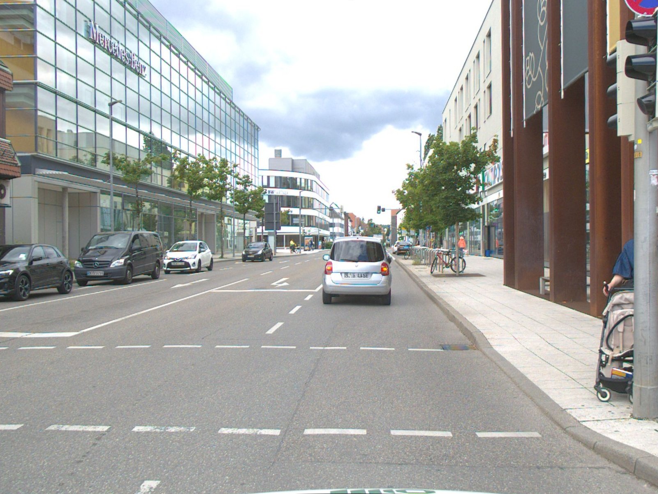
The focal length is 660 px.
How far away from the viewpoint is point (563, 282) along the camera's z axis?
15.0 meters

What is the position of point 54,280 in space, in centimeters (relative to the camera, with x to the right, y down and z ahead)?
(-784, 90, 1925)

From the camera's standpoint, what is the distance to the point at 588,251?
1462 cm

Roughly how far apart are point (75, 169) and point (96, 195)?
130 inches

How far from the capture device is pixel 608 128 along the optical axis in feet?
40.0

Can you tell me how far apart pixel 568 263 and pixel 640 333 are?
9339 mm

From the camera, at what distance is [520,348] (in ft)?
29.5

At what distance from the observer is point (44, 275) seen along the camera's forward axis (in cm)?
1844

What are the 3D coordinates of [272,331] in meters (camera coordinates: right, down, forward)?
(-0.92, 1.31, 10.84)

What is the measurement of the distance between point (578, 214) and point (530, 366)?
8148 millimetres

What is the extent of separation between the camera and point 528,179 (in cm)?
1853

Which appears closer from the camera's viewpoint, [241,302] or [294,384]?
[294,384]

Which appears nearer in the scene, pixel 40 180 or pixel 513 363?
pixel 513 363

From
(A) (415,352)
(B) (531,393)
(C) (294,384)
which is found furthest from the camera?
(A) (415,352)

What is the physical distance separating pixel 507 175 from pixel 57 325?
44.4 ft

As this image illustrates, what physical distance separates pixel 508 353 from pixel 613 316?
2399 millimetres

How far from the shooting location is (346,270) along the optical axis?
15.1 meters

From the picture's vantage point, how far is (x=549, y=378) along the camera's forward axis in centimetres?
717

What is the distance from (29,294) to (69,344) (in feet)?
27.9

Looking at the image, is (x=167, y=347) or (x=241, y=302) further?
(x=241, y=302)

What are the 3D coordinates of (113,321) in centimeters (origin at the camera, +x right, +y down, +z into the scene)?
(-396, 131, 1236)

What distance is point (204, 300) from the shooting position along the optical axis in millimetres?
16330

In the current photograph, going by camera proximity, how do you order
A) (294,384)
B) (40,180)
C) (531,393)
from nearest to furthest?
(531,393), (294,384), (40,180)
